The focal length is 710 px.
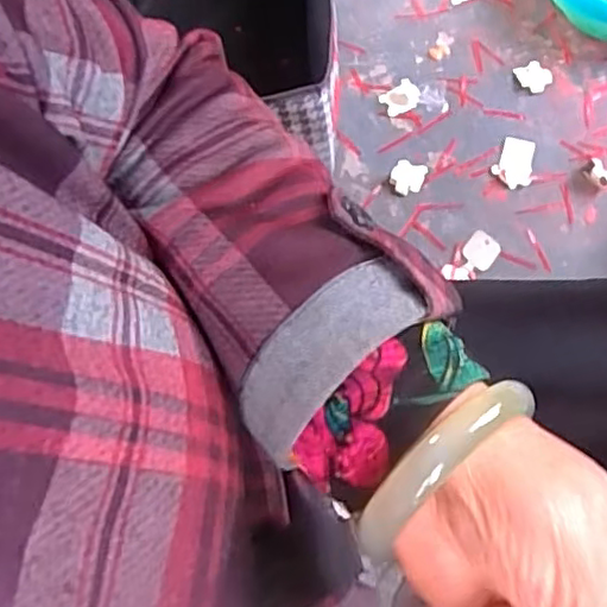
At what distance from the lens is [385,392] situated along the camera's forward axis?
243mm

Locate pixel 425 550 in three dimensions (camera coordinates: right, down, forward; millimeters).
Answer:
(42, 78, 246)

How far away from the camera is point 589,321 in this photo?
37.7 cm

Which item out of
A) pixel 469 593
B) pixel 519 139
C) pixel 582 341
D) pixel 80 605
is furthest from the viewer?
pixel 519 139

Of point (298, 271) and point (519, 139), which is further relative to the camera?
point (519, 139)

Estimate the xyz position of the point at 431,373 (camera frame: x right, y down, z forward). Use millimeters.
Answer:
(44, 22, 241)

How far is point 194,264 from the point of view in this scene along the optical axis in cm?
27.5

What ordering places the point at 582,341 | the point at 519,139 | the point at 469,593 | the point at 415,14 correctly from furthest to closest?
1. the point at 415,14
2. the point at 519,139
3. the point at 582,341
4. the point at 469,593

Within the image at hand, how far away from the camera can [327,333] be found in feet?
0.819

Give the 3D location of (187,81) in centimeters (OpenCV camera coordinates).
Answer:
(-4.8, -9.3, 29.7)

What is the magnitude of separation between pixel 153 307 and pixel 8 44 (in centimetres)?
9.3

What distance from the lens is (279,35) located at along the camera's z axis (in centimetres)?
112.8

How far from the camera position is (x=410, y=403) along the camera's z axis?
0.239 metres

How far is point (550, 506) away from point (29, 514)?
0.461 ft

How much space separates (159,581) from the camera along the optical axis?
226 mm

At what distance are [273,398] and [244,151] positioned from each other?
100mm

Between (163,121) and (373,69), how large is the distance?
742 millimetres

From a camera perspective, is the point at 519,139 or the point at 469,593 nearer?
the point at 469,593

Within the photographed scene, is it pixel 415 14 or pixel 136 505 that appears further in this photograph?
pixel 415 14

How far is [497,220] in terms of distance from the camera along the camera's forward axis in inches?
34.45

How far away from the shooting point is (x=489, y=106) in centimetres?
93.1

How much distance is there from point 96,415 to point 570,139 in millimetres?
833

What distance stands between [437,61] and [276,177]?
0.771m
